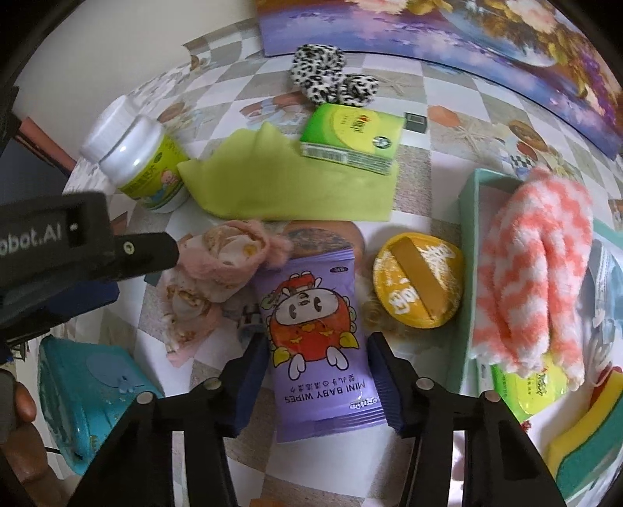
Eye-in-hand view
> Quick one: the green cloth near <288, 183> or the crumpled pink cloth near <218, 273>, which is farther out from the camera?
The green cloth
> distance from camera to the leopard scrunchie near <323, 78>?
149 millimeters
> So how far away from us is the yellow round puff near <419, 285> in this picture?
112 millimeters
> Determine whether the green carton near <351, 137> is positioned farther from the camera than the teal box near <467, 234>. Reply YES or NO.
YES
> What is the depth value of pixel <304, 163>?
159 millimeters
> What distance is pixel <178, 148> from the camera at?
146 millimeters
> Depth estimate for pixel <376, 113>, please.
137 millimeters
